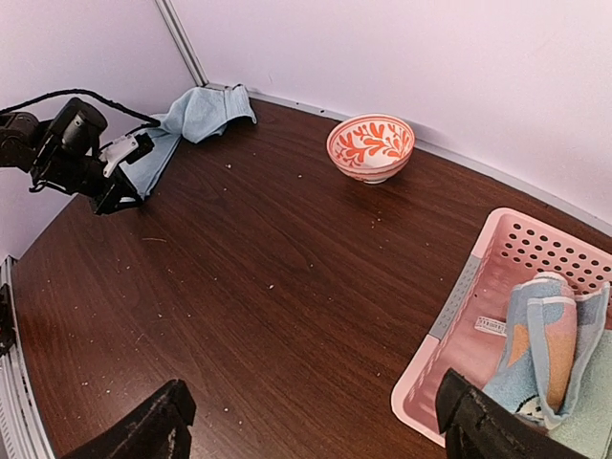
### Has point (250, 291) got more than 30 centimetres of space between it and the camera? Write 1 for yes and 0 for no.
1

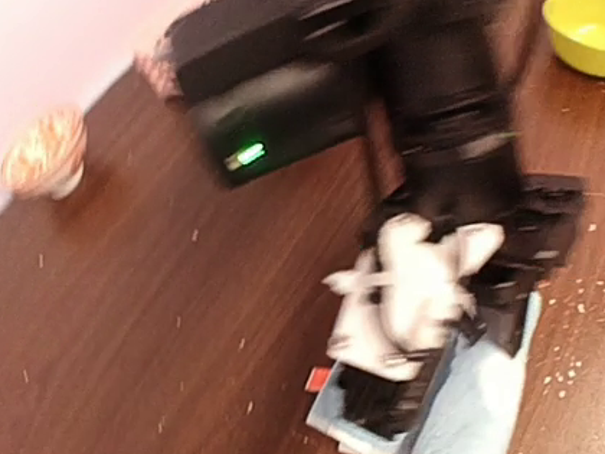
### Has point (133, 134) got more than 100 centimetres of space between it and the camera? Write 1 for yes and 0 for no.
0

